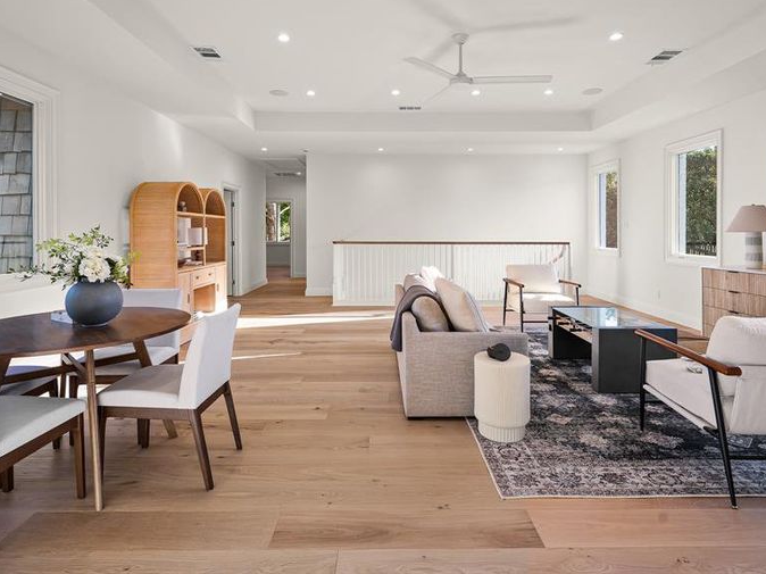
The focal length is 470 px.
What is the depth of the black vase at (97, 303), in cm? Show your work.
Endpoints: (63, 302), (123, 302)
Real span ≈ 30.1 cm
Span in the image = 123 - 63 = 60 px
Distance from the camera = focal length × real span / span in the image = 470 × 30.1 / 60 = 235.8 cm
